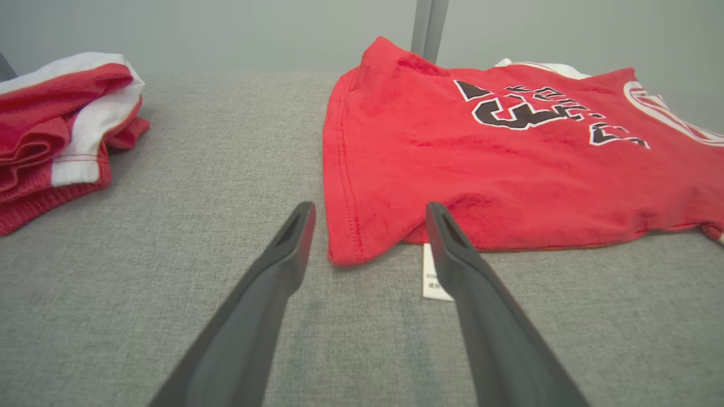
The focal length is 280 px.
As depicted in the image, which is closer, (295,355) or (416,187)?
(295,355)

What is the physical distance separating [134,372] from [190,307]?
0.034 m

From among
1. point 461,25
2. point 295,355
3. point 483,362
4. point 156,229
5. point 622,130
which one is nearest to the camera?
point 483,362

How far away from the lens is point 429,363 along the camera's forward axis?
4.94 inches

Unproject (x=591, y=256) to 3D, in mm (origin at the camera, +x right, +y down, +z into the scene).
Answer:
(140, 37, 162)

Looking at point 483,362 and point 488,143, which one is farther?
point 488,143

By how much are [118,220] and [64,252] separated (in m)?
0.032

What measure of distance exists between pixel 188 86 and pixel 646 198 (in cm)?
43.4

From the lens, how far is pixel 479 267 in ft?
0.242

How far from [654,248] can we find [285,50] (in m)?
0.696

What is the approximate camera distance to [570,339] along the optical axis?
0.133m

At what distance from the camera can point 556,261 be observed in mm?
160

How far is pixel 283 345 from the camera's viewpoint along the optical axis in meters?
0.128

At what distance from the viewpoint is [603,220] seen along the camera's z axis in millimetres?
171

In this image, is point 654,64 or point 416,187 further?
point 654,64

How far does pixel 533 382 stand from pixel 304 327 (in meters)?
0.107

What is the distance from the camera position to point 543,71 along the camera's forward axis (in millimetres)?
367

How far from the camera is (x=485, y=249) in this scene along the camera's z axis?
16.0cm

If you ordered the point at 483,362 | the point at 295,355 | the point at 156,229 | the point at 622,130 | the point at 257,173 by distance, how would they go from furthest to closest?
1. the point at 622,130
2. the point at 257,173
3. the point at 156,229
4. the point at 295,355
5. the point at 483,362

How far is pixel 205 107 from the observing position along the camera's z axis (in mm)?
275

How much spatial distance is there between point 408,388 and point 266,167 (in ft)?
0.547

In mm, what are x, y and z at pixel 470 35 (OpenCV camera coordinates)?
(257, -376, 637)

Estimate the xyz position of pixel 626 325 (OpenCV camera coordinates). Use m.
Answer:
(0.140, 0.069, 0.137)
